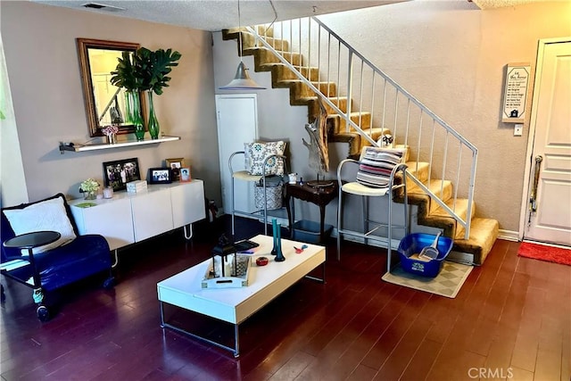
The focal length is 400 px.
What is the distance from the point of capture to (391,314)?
299 centimetres

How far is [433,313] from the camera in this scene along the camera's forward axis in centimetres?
299

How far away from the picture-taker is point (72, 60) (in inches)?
147

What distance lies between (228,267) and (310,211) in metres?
2.12

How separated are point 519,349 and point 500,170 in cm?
224

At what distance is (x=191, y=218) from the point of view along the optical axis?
4625 mm

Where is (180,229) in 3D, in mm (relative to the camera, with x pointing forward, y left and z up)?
(4855, 1262, -473)

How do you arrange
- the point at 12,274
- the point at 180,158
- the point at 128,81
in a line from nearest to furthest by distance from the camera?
the point at 12,274, the point at 128,81, the point at 180,158

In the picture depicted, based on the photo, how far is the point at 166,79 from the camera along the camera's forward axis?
165 inches

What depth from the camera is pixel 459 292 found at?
328cm

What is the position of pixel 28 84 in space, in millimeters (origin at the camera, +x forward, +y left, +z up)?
(3471, 2207, 914)

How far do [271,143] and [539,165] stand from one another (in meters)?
2.79

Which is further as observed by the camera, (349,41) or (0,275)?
(349,41)

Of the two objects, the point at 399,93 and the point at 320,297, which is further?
the point at 399,93

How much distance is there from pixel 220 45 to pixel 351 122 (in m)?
2.08

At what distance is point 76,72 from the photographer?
3.78m

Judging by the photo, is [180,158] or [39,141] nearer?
[39,141]

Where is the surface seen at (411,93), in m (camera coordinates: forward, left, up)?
(4.57, -1.43, 1.10)

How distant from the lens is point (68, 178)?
3836 millimetres

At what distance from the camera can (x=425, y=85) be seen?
14.7 ft

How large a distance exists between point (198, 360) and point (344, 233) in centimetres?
216

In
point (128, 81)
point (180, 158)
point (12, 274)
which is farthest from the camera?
point (180, 158)

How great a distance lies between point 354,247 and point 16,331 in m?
3.04
